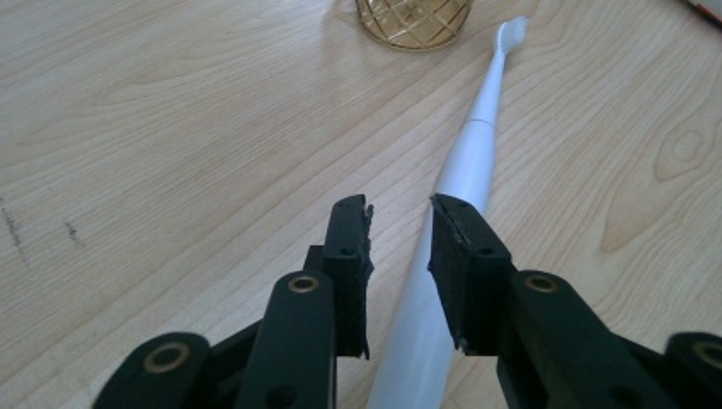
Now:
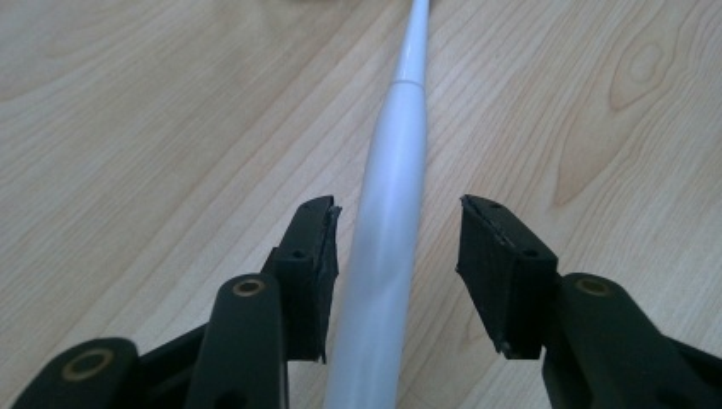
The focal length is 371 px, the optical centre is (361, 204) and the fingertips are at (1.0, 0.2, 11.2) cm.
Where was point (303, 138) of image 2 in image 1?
[382, 155]
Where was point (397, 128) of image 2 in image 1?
[470, 155]
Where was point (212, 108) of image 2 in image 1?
[307, 117]
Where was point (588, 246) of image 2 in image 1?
[632, 293]
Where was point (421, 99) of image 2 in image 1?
[492, 137]
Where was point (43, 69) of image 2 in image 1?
[176, 66]
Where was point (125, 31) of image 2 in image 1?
[247, 49]
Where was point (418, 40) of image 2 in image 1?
[493, 90]
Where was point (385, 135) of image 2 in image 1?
[458, 159]
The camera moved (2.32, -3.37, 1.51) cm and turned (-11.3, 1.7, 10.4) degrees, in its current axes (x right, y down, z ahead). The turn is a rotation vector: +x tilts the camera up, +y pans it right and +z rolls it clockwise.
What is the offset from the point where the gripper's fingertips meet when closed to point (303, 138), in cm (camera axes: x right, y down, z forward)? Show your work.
Match in image 1: (382, 155)
Lens distortion: small
With the camera's turn undone = (382, 155) rotated by (11.3, -1.7, -10.4) degrees = (355, 76)
Shift in y = 76 − 138 = -62 px
Pixels from centre = 76 − 204 = -128 px
Depth = (focal length × move down − pixels from centre × move ahead) / shift = (371 × (-3.37) − (-128) × 1.51) / (-62) = (-1250.27 − (-193.28)) / (-62) = -1056.99 / (-62) = 17.0 cm
Right of the camera = (x − centre x) × depth / focal length = (303 − 361) × 17.0 / 371 = -2.7 cm
Down from the camera = (y − centre y) × depth / focal length = (138 − 204) × 17.0 / 371 = -3.0 cm
From the fingertips = (right, down, depth) − fingertips = (-2.7, -3.0, 17.0) − (1.0, 0.2, 11.2) = (-3.7, -3.2, 5.8) cm
Between the fingers? no
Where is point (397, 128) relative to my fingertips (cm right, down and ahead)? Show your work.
Match in image 1: (470, 155)
Lens distortion: small
With the camera's turn undone = (470, 155) rotated by (11.3, -1.7, -10.4) degrees = (446, 59)
Shift in y = 59 − 128 = -69 px
Pixels from centre = 59 − 204 = -145 px
Depth = (focal length × move down − pixels from centre × move ahead) / shift = (371 × (-3.37) − (-145) × 1.51) / (-69) = (-1250.27 − (-218.95)) / (-69) = -1031.32 / (-69) = 14.9 cm
Right of the camera = (x − centre x) × depth / focal length = (397 − 361) × 14.9 / 371 = 1.4 cm
Down from the camera = (y − centre y) × depth / focal length = (128 − 204) × 14.9 / 371 = -3.1 cm
From the fingertips = (right, down, depth) − fingertips = (1.4, -3.1, 14.9) − (1.0, 0.2, 11.2) = (0.4, -3.3, 3.7) cm
Between the fingers? no
